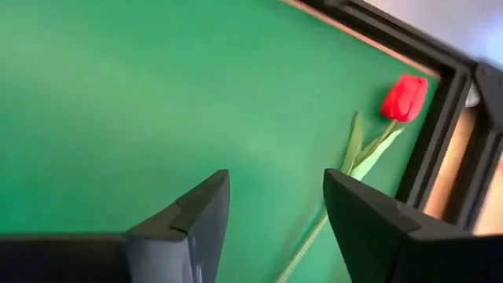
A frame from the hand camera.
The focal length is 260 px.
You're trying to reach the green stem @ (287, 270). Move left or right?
Right
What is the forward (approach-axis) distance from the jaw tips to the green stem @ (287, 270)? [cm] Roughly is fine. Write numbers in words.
Nine centimetres
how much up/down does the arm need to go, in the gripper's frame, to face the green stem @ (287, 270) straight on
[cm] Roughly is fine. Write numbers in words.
Fifteen centimetres down
